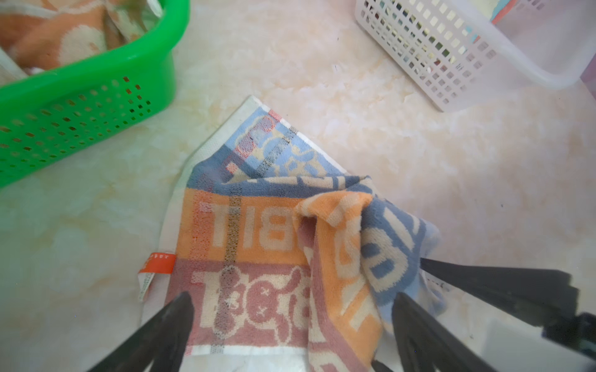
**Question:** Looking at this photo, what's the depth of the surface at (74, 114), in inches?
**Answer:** 5.8 in

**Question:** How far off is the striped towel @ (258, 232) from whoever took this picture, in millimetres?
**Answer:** 200 mm

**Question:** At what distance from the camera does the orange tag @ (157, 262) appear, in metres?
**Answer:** 0.176 m

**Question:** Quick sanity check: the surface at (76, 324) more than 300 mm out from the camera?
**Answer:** no

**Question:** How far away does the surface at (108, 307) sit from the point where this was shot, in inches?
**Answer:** 6.6 in

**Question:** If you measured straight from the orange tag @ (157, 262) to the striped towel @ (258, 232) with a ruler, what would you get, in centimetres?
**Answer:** 8.7 cm

